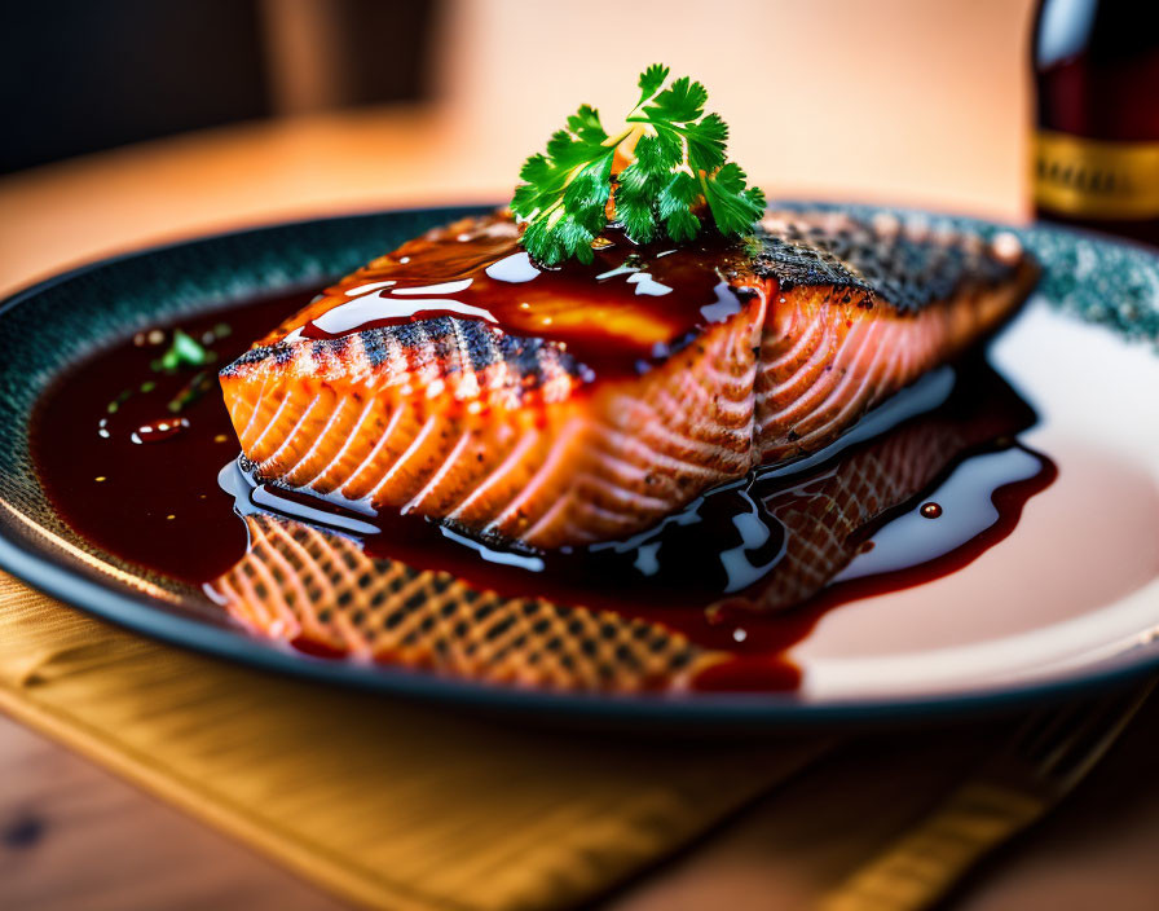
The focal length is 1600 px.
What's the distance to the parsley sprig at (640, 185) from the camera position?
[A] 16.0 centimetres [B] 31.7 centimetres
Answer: B
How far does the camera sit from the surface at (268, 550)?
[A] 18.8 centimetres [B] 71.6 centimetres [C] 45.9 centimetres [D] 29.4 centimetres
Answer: D
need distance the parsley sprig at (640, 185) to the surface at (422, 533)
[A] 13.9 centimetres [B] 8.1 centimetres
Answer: B
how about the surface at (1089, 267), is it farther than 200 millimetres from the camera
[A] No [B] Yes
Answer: B
